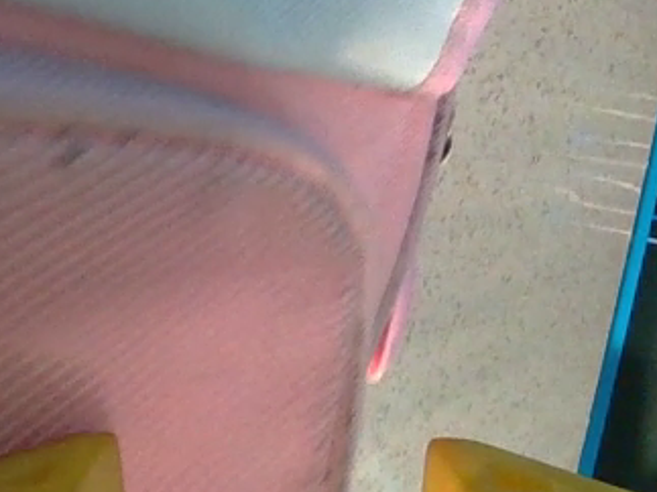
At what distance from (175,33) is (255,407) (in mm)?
49

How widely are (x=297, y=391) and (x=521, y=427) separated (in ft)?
1.388

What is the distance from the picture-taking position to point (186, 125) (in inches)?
3.38

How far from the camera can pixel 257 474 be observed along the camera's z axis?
108mm

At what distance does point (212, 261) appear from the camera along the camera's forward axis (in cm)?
9.4

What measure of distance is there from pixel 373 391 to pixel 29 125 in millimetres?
286

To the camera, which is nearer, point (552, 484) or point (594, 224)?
point (552, 484)

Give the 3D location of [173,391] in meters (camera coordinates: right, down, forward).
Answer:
(-0.019, 0.017, 0.095)

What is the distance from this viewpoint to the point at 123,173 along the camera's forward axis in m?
0.082

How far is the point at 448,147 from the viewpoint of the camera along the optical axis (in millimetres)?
340

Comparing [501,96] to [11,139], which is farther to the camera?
[501,96]

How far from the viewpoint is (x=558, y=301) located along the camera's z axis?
0.501 meters

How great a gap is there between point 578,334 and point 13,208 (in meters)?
0.518

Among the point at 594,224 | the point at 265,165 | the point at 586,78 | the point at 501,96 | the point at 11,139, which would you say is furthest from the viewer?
the point at 594,224

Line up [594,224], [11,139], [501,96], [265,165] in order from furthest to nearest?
1. [594,224]
2. [501,96]
3. [265,165]
4. [11,139]

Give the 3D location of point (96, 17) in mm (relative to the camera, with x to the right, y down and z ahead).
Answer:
(-24, -23, 78)

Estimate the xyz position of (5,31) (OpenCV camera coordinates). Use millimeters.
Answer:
(-31, -20, 72)

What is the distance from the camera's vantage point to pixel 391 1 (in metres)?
0.107

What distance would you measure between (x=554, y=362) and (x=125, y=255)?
0.472 meters

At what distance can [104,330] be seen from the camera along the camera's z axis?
3.38 inches

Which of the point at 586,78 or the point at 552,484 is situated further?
the point at 586,78

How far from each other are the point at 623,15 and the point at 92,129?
0.454 metres

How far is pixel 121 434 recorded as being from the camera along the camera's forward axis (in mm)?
92
